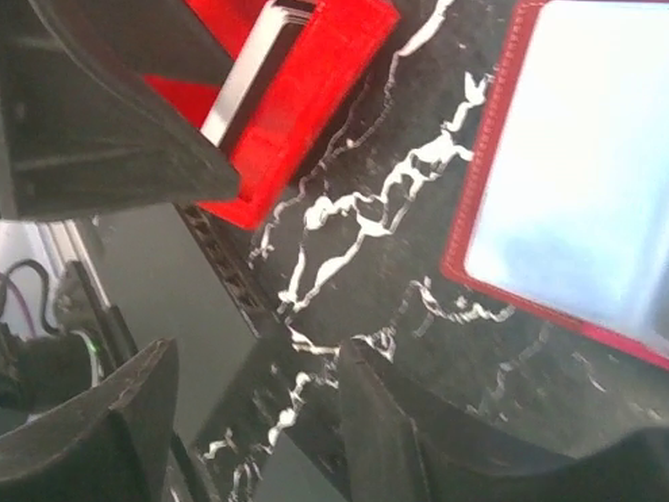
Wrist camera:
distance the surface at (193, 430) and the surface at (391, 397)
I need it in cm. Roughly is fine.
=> roughly 26 centimetres
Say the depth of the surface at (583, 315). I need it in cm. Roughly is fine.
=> 20 centimetres or so.
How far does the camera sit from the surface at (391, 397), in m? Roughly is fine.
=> I'd estimate 0.10 metres.
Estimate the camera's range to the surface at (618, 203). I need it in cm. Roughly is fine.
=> Around 19 centimetres.
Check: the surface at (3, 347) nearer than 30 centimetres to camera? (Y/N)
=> N
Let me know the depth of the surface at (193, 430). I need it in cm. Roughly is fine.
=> Estimated at 33 centimetres.
